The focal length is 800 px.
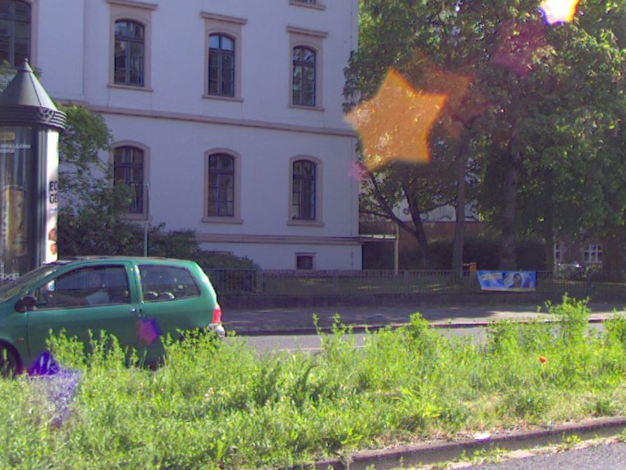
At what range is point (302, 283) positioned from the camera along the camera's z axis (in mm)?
25127

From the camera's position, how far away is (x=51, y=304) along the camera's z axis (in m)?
8.56

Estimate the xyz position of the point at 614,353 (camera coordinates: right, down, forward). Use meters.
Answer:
(3.28, 1.26, 9.05)

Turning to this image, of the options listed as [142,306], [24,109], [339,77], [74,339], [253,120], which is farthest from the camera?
[339,77]

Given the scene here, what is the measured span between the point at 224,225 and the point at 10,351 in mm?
20450

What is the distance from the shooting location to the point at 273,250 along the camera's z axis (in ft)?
97.0

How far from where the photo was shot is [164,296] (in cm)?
918

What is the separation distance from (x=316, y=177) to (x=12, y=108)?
16.2 meters

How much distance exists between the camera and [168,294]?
9.21m

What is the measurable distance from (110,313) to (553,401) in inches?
186

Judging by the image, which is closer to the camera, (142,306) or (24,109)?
(142,306)

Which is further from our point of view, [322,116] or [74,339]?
[322,116]

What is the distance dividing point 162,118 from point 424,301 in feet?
35.1

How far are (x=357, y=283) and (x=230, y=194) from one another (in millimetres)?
5987

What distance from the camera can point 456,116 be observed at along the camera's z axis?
93.1ft

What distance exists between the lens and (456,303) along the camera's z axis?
24.4 m

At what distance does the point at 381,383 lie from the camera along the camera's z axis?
741cm

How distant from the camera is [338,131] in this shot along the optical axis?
3118 centimetres

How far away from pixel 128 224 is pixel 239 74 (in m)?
8.54

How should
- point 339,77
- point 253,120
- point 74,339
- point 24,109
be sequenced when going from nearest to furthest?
1. point 74,339
2. point 24,109
3. point 253,120
4. point 339,77

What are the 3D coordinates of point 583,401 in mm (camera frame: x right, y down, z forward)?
(2272, 1361, 6962)

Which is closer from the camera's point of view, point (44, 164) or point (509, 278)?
point (44, 164)

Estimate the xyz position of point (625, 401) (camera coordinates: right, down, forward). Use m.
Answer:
(2.72, 1.41, 7.23)
